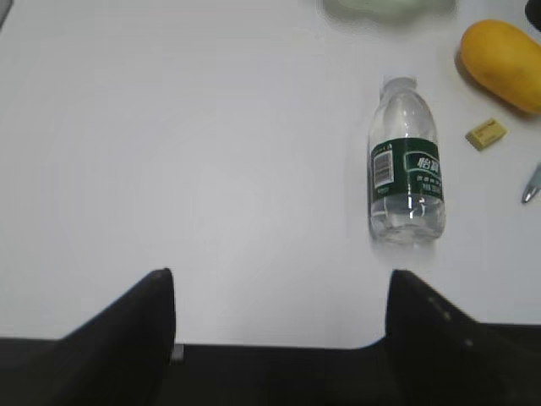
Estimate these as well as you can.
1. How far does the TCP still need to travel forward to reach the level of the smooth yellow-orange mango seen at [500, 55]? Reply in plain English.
The smooth yellow-orange mango seen at [500, 55] lies ahead of the gripper tips, along the gripper axis, by 0.343 m.
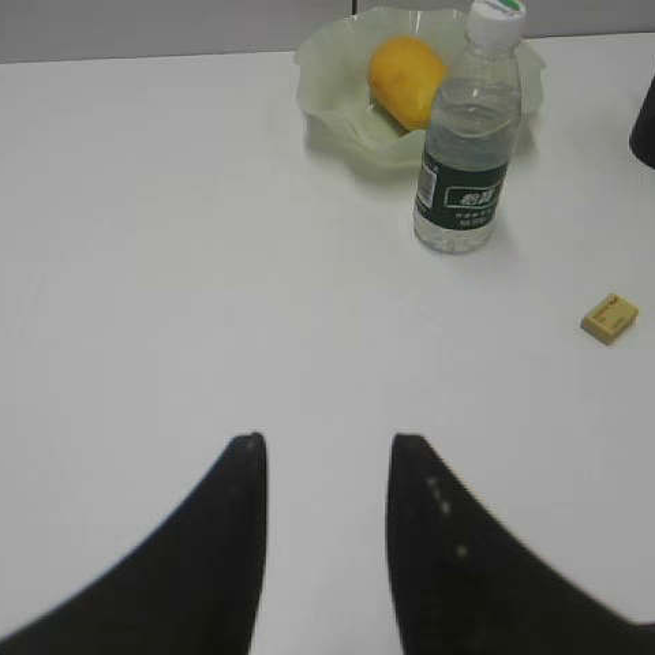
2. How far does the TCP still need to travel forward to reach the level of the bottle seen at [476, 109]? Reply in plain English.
The bottle seen at [476, 109] lies ahead of the gripper tips, along the gripper axis, by 0.330 m.
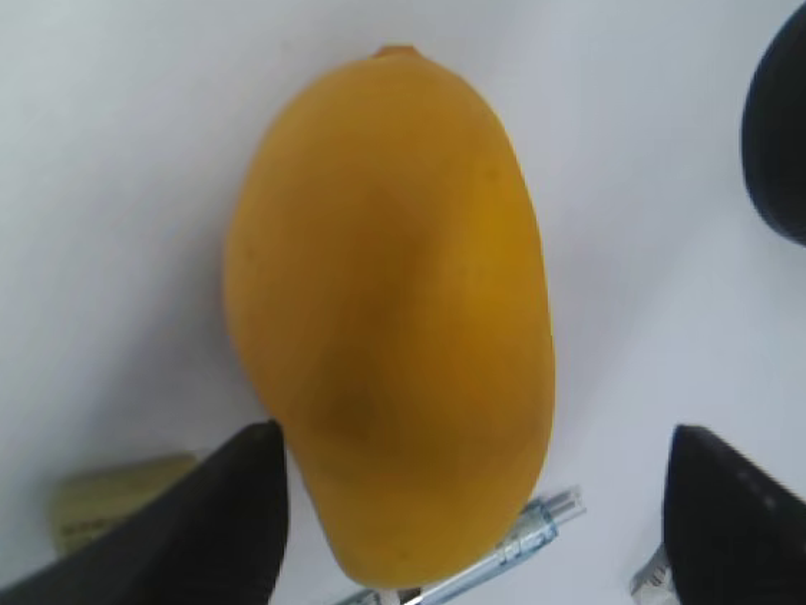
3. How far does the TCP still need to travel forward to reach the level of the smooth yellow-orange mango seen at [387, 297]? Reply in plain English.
The smooth yellow-orange mango seen at [387, 297] lies ahead of the gripper tips, along the gripper axis, by 0.015 m.
